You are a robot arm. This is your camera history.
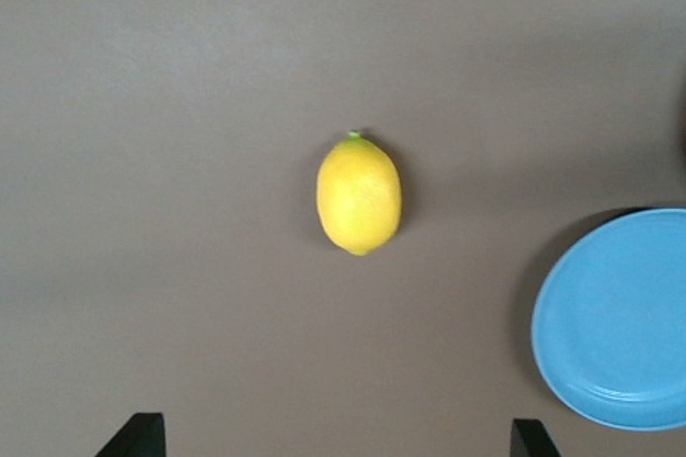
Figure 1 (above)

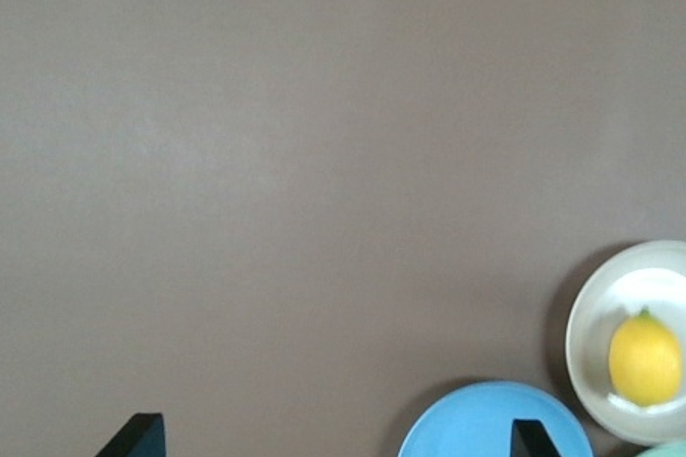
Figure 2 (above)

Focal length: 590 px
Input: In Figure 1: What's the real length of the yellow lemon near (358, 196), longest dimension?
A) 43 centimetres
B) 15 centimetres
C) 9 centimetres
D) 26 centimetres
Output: C) 9 centimetres
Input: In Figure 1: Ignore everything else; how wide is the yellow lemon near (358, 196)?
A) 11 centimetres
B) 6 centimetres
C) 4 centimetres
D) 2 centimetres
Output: B) 6 centimetres
